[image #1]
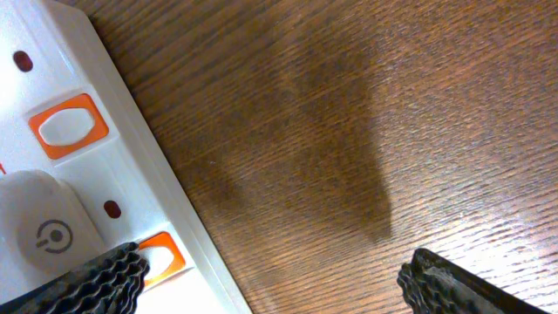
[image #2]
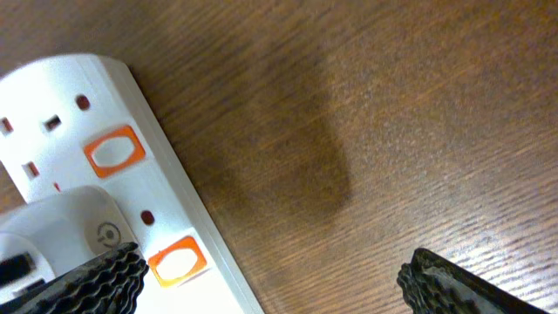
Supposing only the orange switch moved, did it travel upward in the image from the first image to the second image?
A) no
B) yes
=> A
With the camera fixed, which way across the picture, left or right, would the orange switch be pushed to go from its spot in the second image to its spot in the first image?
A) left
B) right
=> A
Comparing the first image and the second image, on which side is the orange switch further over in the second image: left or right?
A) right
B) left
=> A
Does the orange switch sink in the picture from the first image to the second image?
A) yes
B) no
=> A
